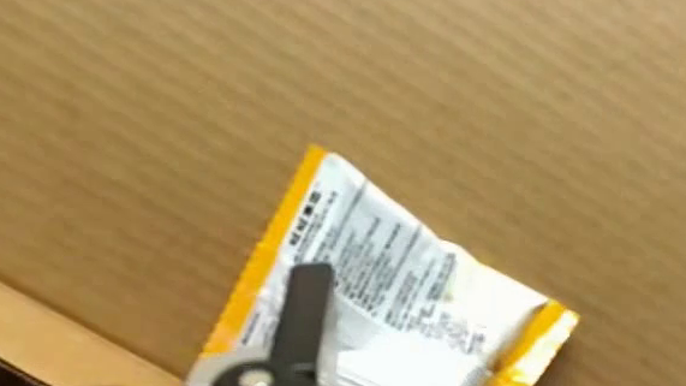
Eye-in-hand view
Can you tell me which is farther away, the spot at (487, 152) or the spot at (318, 370)?
Options: the spot at (487, 152) | the spot at (318, 370)
the spot at (487, 152)
Depth estimate for the spot at (233, 29), please.
Options: 168 mm | 294 mm | 516 mm | 904 mm
294 mm
Distance between the spot at (233, 29) and the spot at (487, 152) please
Options: 201 mm | 94 mm | 431 mm
94 mm
Please tell me the depth of the spot at (528, 69) as seen from the camera.
Options: 86 mm | 161 mm | 301 mm | 565 mm
301 mm
For this image, determine the depth of the spot at (232, 105).
Options: 88 mm | 541 mm | 161 mm | 295 mm
295 mm
